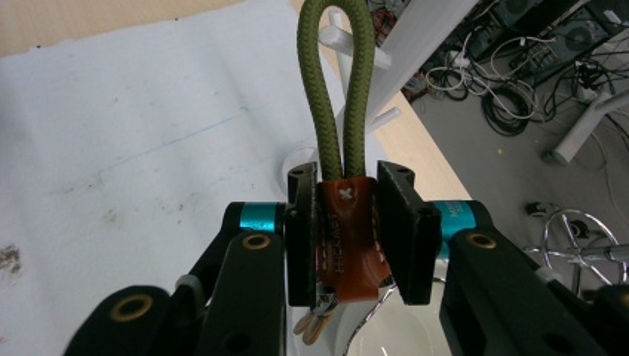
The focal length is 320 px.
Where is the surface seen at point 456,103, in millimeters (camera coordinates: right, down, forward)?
(560, -293, 1269)

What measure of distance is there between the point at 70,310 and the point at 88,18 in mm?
288

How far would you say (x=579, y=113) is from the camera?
1433 millimetres

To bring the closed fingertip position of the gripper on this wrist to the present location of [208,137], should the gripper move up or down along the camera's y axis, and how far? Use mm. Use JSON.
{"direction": "up", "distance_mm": 45}

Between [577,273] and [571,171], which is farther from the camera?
[571,171]

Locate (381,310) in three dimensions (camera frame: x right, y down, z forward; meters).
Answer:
(0.059, 0.117, 0.282)

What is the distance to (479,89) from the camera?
1.314m

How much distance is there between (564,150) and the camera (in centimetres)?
124.0

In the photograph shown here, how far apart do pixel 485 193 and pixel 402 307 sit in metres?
1.042

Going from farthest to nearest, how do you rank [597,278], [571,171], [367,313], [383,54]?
[571,171], [597,278], [367,313], [383,54]

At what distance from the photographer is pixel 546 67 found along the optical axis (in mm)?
1282

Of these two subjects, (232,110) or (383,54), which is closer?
(383,54)

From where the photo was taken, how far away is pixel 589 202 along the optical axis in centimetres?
128.0

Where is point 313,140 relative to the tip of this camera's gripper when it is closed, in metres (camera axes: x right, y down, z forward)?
(-0.010, -0.046, 0.227)

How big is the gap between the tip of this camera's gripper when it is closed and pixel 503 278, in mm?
62

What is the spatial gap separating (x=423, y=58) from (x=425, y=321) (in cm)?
23.3

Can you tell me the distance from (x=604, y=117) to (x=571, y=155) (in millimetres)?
444

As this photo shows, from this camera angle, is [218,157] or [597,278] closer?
[218,157]

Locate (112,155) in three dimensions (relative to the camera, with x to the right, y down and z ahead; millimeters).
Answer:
(-179, -20, 284)

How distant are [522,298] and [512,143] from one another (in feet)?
4.750

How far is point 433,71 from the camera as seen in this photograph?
127.8 cm

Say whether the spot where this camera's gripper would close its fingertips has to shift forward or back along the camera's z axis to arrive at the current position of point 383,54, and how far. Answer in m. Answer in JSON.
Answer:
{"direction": "forward", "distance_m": 0.024}

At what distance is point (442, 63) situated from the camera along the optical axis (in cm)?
129.5

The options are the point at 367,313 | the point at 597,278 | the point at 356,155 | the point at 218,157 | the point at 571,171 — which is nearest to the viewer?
the point at 356,155

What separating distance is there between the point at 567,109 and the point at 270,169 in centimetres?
163.6

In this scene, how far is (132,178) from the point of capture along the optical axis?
0.283 meters

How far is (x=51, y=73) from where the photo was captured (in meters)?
0.293
